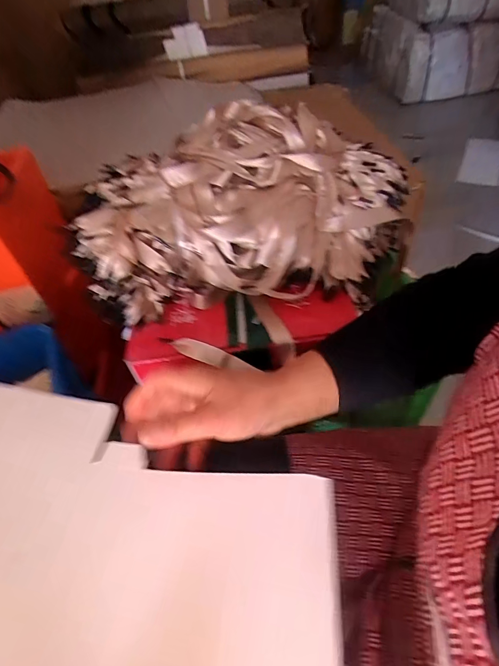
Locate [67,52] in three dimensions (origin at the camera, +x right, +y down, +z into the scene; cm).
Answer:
(-57.6, -89.1, 120.5)

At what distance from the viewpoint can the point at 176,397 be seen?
1.058 feet

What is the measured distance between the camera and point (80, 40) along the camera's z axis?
1.144 metres

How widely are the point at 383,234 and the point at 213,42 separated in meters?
0.914

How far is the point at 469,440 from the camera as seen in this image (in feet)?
0.604

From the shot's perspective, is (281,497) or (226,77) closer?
(281,497)

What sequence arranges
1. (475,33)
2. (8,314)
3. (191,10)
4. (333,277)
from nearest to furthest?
(333,277), (8,314), (191,10), (475,33)

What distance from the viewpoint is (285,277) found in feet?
1.578

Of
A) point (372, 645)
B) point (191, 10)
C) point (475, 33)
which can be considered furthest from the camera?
point (475, 33)

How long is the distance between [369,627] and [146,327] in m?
0.353

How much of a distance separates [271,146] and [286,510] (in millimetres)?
410

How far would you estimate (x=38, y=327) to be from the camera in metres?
0.524

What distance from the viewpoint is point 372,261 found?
1.628ft

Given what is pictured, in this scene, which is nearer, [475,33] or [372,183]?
[372,183]

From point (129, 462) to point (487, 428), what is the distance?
0.814ft

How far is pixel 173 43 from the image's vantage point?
111.9 centimetres

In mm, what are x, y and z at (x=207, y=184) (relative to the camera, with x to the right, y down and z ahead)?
(-49, -174, 446)

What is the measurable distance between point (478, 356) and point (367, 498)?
18.3cm

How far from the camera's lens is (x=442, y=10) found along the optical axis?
1.587 metres

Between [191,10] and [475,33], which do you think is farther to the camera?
[475,33]

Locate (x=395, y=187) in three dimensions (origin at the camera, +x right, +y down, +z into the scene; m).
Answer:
(0.190, -0.188, 0.492)

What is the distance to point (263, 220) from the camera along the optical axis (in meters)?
0.450

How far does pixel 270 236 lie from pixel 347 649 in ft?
1.278
